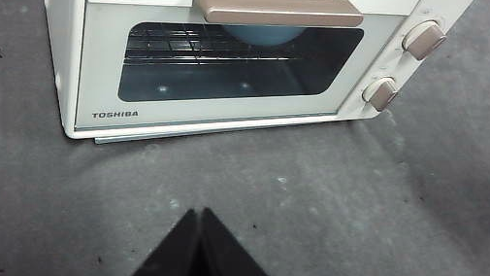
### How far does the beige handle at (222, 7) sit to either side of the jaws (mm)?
14 mm right

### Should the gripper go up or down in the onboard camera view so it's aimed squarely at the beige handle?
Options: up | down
up

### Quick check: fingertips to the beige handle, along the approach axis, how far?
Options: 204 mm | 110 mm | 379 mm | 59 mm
204 mm

